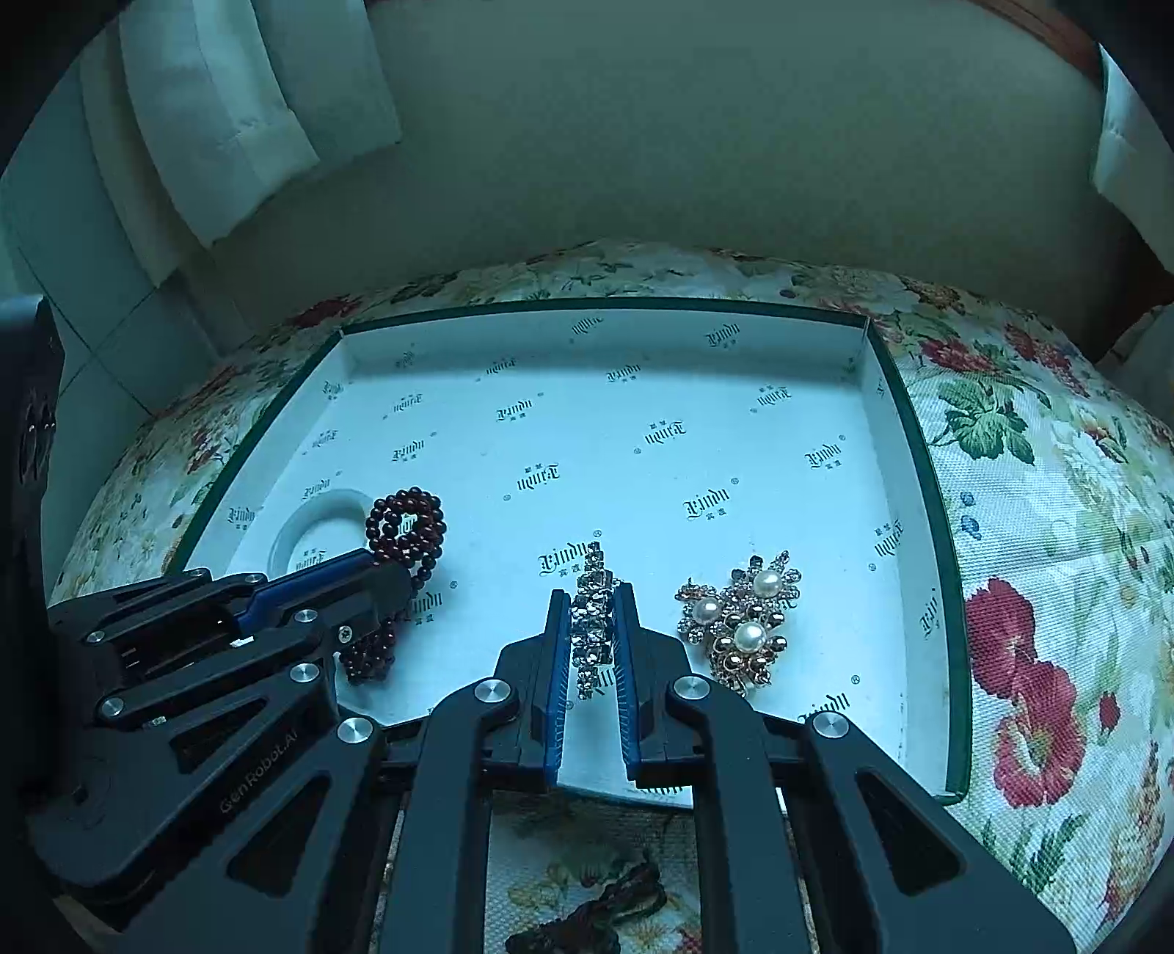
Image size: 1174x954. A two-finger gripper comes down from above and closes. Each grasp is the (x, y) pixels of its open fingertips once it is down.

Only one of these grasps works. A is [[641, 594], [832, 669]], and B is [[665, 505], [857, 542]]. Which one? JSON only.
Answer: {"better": "A", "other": "misses"}

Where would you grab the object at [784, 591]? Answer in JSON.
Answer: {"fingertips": [[652, 565], [835, 699]]}

